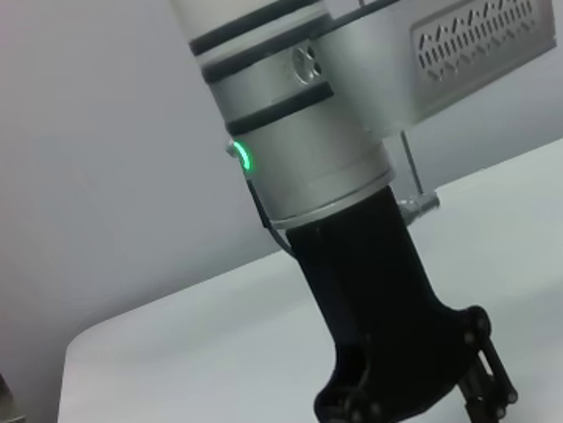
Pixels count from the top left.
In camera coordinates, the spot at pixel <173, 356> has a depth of 68.0 cm.
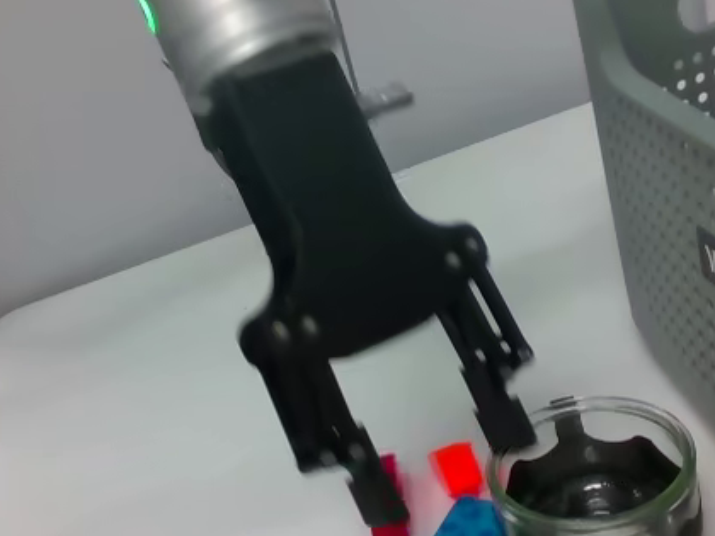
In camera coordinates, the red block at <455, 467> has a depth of 45.9 cm.
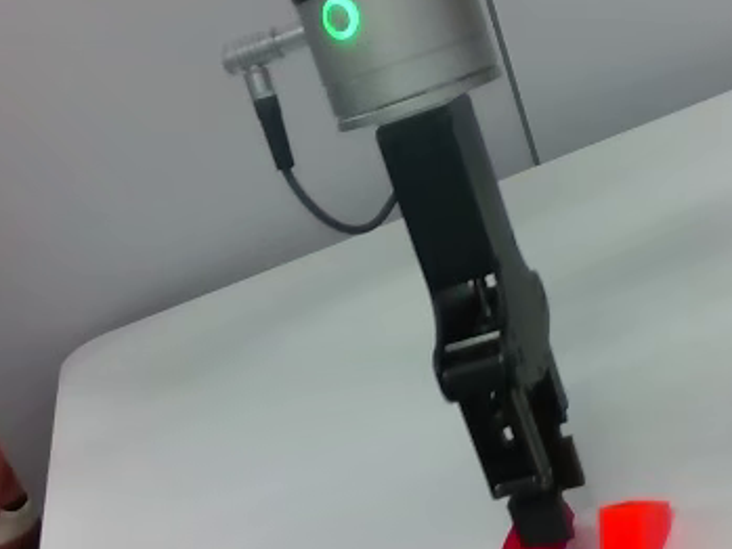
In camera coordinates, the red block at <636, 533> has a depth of 44.4 cm.
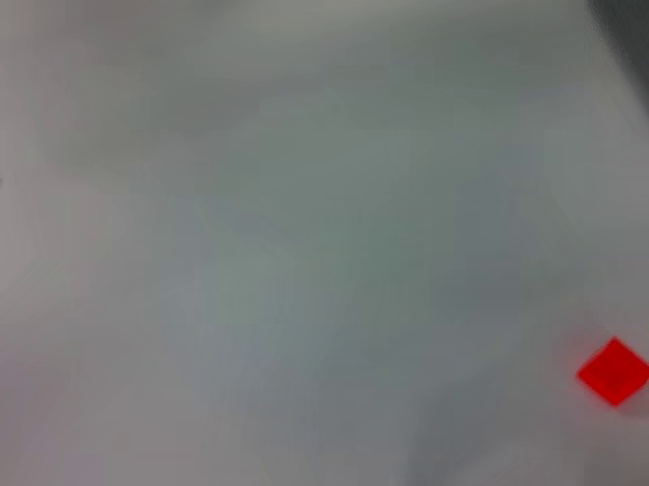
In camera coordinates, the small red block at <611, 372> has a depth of 20.8 cm.
